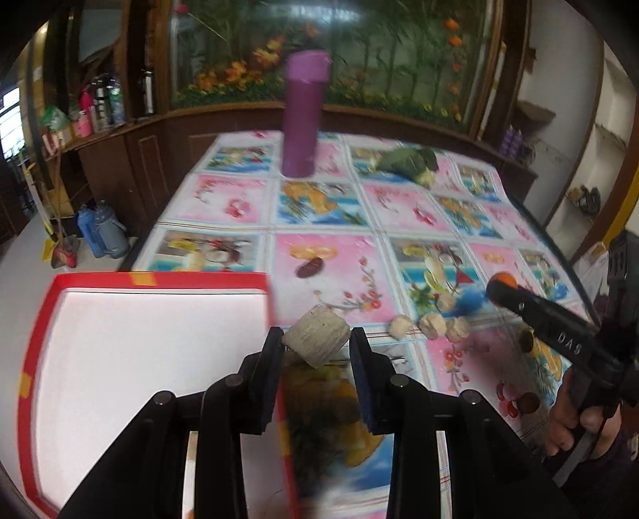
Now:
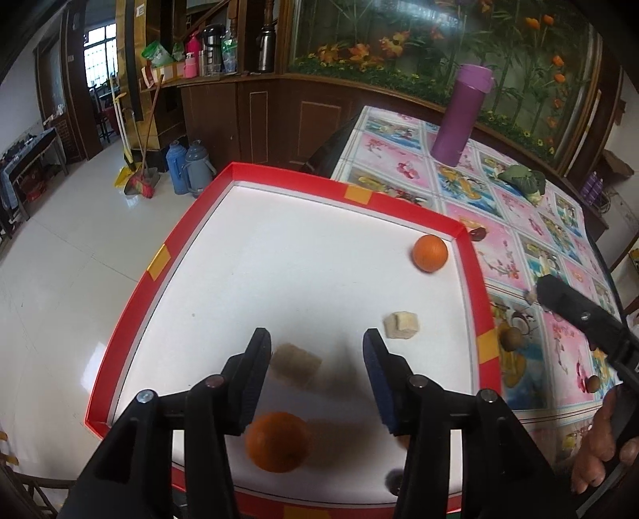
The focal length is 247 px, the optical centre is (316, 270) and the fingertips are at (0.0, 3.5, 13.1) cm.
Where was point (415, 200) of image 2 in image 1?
[233, 247]
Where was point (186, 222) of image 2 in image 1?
[35, 340]
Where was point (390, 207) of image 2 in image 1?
[176, 280]
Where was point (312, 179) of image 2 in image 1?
[107, 274]
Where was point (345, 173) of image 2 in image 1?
[153, 243]
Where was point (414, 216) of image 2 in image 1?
[203, 282]
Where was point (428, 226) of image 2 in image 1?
[223, 287]
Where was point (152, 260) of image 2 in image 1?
[20, 384]
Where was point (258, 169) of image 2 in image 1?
[74, 272]
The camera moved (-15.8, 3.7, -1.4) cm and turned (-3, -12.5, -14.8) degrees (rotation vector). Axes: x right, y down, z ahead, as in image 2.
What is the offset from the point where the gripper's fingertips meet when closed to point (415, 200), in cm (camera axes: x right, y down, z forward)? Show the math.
In image 1: (233, 247)
Lens distortion: too large to triangulate
Depth by eye ≈ 30.7 cm
Right of the camera ≈ 13.4 cm
Down from the camera ≈ -9.5 cm
Offset = (right, down, depth) − fingertips = (13.4, -9.5, 30.7) − (0.0, 3.5, 13.1) = (13.4, -13.0, 17.6) cm
Would the fingertips close on that exact spot? no
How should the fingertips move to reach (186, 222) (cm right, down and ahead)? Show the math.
In image 1: (35, 340)
Lens distortion: too large to triangulate
Depth by eye ≈ 17.9 cm
Right of the camera ≈ -10.7 cm
Down from the camera ≈ -3.9 cm
Offset = (right, down, depth) − fingertips = (-10.7, -3.9, 17.9) − (0.0, 3.5, 13.1) = (-10.7, -7.4, 4.8) cm
Would the fingertips close on that exact spot? no
